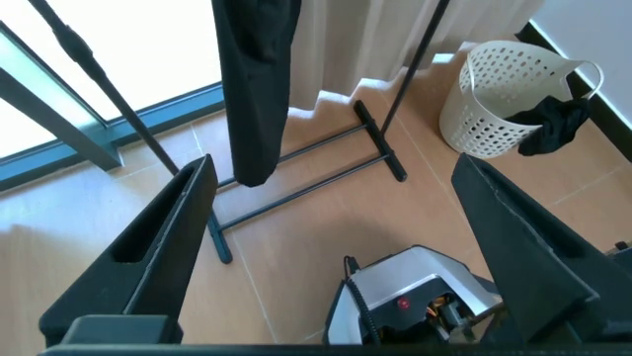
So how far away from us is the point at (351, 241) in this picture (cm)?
The depth is 117.2 cm.
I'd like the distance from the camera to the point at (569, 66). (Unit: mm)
Estimated at 1121 mm.
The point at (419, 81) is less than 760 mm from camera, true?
no
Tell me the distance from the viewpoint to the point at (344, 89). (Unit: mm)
It's 1337 mm away.
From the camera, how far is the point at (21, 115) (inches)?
Its depth is about 40.8 in.
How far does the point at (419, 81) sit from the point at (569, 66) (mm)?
It comes to 552 mm.
